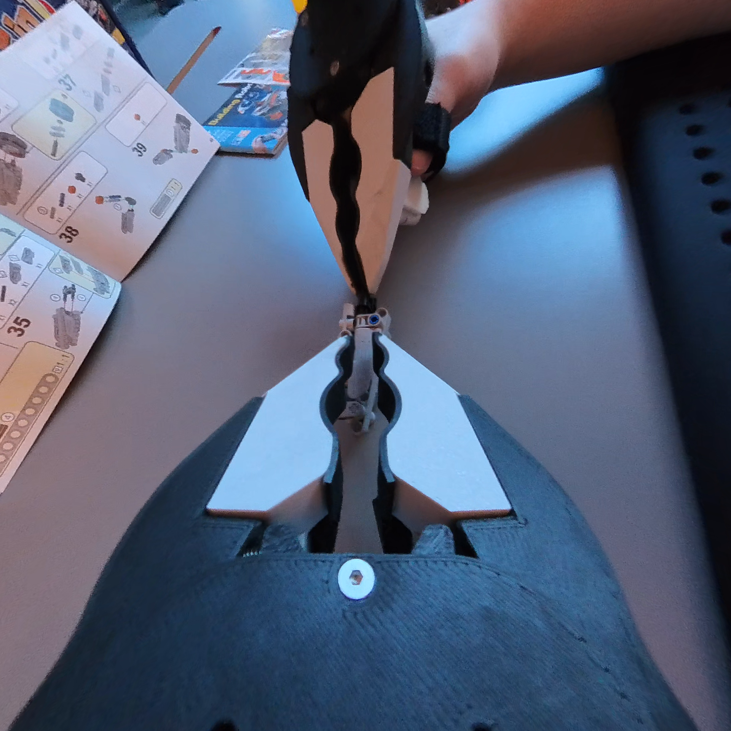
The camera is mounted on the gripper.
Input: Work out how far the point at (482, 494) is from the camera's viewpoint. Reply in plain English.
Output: 0.067 m, roughly.
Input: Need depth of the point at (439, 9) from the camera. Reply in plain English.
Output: 0.351 m, roughly.
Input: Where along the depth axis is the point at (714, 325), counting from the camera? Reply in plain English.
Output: 0.136 m or so.
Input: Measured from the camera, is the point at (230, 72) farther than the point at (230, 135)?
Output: Yes
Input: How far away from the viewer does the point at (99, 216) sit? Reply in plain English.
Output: That's 0.244 m.
